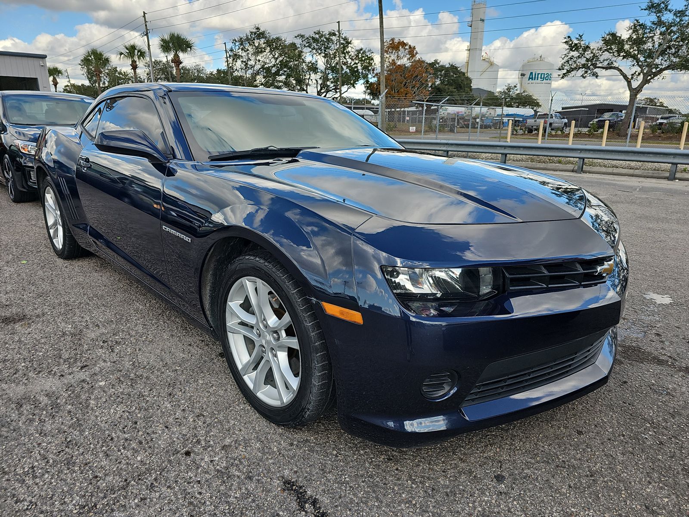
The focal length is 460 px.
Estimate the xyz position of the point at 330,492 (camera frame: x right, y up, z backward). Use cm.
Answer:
(-5, -82, -163)

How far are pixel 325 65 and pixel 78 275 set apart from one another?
162ft

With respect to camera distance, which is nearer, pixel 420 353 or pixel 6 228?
pixel 420 353

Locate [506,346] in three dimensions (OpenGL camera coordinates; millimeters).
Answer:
(531, -288, -1520)

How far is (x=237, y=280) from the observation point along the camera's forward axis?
2.00 m

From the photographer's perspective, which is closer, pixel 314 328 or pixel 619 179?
pixel 314 328

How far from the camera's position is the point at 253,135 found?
2635mm

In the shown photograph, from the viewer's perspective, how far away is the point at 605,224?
2.00 m

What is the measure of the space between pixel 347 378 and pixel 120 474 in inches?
36.1

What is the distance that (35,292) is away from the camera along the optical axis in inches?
135

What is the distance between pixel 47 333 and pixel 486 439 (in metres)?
2.56

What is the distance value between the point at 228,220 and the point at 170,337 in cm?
116

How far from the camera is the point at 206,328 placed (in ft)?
7.56

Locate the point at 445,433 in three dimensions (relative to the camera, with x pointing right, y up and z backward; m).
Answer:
(0.34, -0.59, -1.56)

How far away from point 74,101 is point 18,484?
7192 millimetres

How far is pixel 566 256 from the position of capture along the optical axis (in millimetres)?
1656

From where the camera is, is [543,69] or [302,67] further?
[543,69]

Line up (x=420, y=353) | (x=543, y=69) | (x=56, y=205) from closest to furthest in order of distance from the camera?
(x=420, y=353) < (x=56, y=205) < (x=543, y=69)

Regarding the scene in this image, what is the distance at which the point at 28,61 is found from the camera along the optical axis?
25734mm

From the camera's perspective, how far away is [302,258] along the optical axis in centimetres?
165

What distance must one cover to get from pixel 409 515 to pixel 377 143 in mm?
2309

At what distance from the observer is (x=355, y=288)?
1.53 metres

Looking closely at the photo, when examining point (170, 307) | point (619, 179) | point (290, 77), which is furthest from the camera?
point (290, 77)
